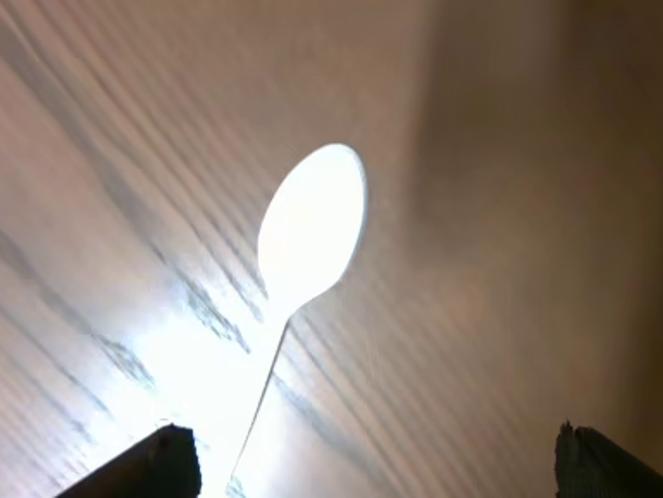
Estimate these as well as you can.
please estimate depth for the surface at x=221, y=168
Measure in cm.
22.0 centimeters
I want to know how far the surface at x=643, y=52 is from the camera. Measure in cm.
20.2 centimeters
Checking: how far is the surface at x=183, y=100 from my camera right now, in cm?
21.8 centimeters
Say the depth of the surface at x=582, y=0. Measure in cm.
20.2 centimeters
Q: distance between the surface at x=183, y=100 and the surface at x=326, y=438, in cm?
14.7 centimeters
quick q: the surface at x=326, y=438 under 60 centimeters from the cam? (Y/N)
Y
